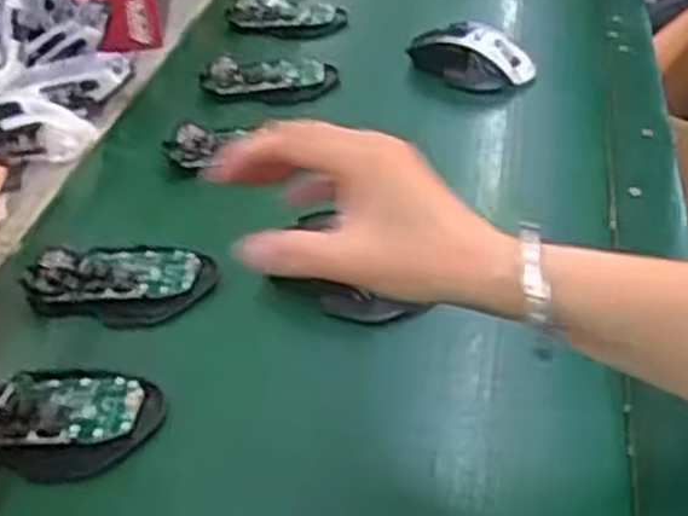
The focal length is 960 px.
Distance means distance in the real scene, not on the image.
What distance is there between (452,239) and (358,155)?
0.06 m

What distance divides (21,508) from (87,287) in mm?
157

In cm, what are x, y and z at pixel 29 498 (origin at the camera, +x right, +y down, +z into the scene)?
(-15.1, 11.6, 50.3)

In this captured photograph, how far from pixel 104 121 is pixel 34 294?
0.825ft

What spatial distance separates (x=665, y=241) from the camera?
64.8 centimetres

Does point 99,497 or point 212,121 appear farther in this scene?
point 212,121

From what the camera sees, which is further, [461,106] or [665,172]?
[461,106]

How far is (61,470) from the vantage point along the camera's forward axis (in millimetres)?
514

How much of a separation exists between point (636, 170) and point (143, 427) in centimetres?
37.9

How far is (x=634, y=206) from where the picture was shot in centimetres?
65.0

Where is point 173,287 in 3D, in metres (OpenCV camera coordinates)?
(-0.103, 0.017, 0.614)

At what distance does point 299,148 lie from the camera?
43.2cm

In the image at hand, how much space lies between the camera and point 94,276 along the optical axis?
24.72 inches

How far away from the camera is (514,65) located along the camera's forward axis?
31.82 inches

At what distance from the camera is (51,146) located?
2.480 feet

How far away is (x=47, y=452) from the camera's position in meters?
0.52

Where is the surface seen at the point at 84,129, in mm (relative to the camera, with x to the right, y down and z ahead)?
(-200, -102, 775)

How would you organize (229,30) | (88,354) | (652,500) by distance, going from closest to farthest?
(652,500) → (88,354) → (229,30)

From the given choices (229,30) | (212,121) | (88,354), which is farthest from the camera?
(229,30)

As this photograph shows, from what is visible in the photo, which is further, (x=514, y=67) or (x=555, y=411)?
(x=514, y=67)

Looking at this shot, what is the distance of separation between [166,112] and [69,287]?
0.30 meters

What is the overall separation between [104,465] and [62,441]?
0.086 feet

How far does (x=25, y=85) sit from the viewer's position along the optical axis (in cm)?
80.9
